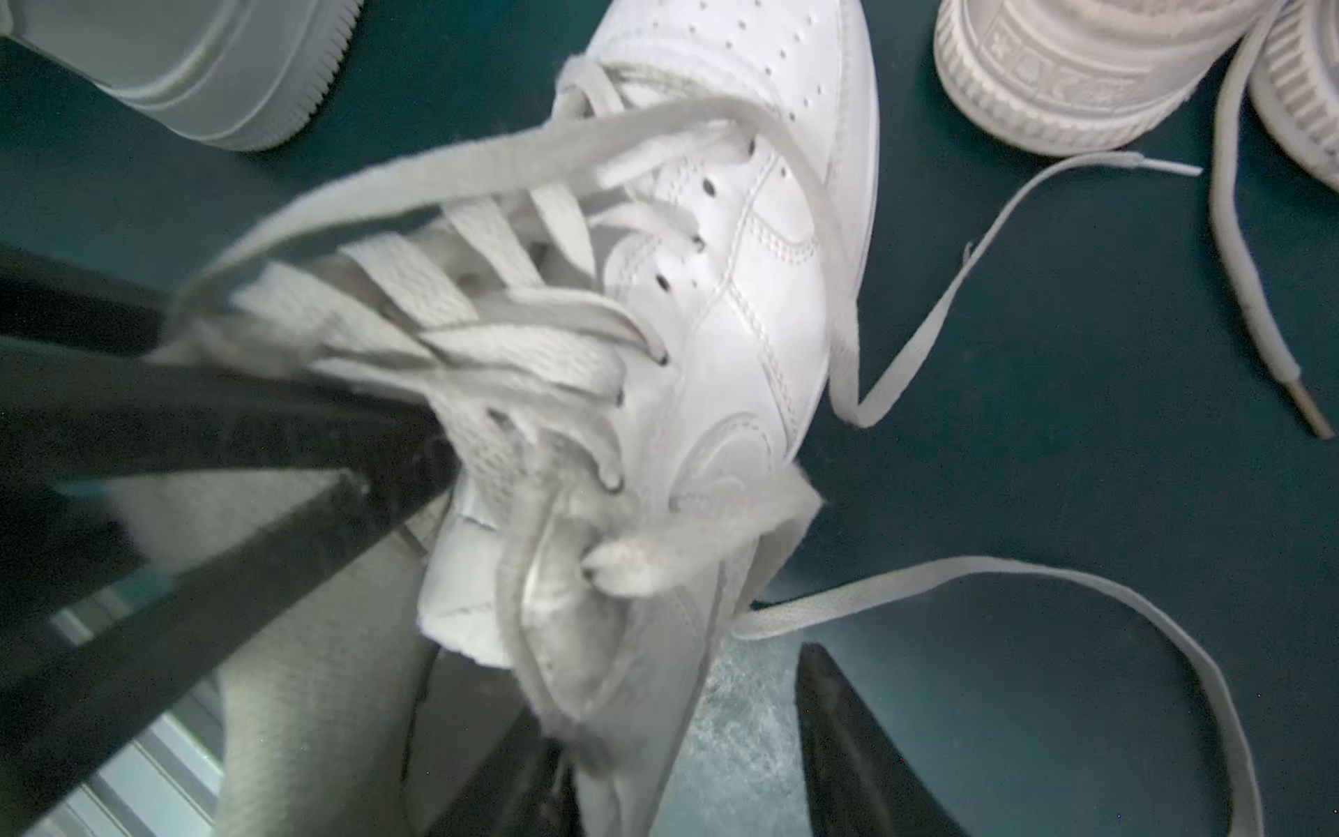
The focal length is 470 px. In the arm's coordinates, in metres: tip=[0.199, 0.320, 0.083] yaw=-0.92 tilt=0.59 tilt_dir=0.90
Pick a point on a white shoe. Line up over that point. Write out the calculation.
White shoe: pixel (230, 71)
Where the gripper would land: (711, 589)
Error right in the image ~ -0.180 m
Error up in the image ~ 0.178 m
Image right, in the arm's axes = (cos(yaw), sin(yaw)) = (cos(-0.92), sin(-0.92)) = (0.606, -0.796)
Image up, in the arm's axes = (-sin(yaw), cos(yaw)) = (0.796, 0.606)
Move = error right * image right + error up * image up = -0.180 * (0.606, -0.796) + 0.178 * (0.796, 0.606) = (0.033, 0.251) m
Target = tip + move = (0.199, 0.320) + (0.033, 0.251) = (0.232, 0.571) m
Distance to move = sqrt(0.033**2 + 0.251**2) = 0.253 m
Already lined up (within 0.02 m)? 0.253 >= 0.02, so no
